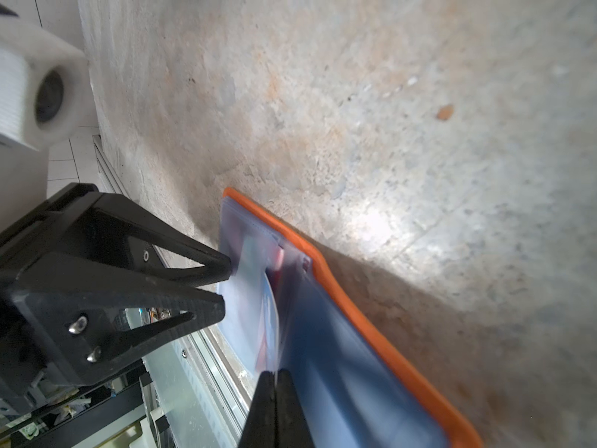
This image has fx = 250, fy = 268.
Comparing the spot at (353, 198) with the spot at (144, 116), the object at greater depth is the spot at (144, 116).
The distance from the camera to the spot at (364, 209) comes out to 92 millimetres.
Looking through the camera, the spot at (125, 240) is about 132 millimetres away.
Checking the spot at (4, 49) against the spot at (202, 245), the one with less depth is the spot at (4, 49).
